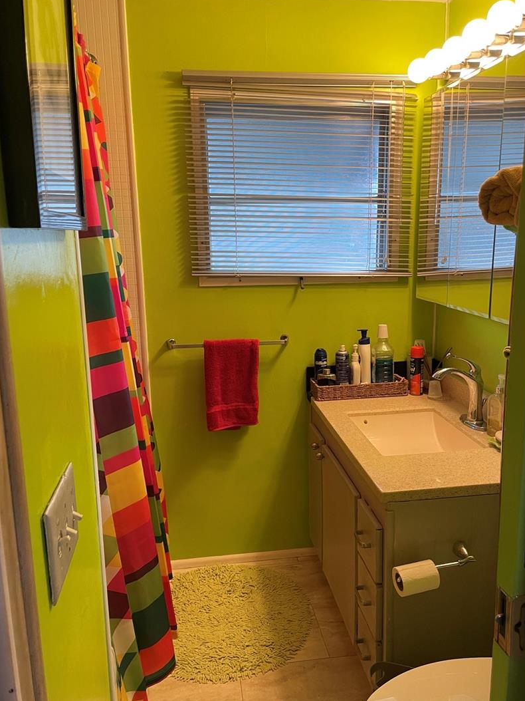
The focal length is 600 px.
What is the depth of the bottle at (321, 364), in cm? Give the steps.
Opposite edges: (317, 348), (318, 379)
Actual size ≈ 12.7 cm
Size in pixels = √((318 − 317)² + (379 − 348)²) = 31 px
Depth = focal length × actual size / size in pixels = 600 × 12.7 / 31 = 245.8 cm
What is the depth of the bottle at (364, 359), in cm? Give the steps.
Opposite edges: (363, 328), (367, 384)
Actual size ≈ 22.2 cm
Size in pixels = √((367 − 363)² + (384 − 328)²) = 56 px
Depth = focal length × actual size / size in pixels = 600 × 22.2 / 56 = 237.9 cm
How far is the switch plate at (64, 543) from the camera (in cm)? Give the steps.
Opposite edges: (70, 463), (51, 605)
Actual size ≈ 18.4 cm
Size in pixels = √((70 − 51)² + (605 − 463)²) = 143 px
Depth = focal length × actual size / size in pixels = 600 × 18.4 / 143 = 77.2 cm
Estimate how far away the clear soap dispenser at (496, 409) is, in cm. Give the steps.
Opposite edges: (498, 375), (495, 434)
Actual size ≈ 19.4 cm
Size in pixels = √((498 − 495)² + (434 − 375)²) = 59 px
Depth = focal length × actual size / size in pixels = 600 × 19.4 / 59 = 197.3 cm
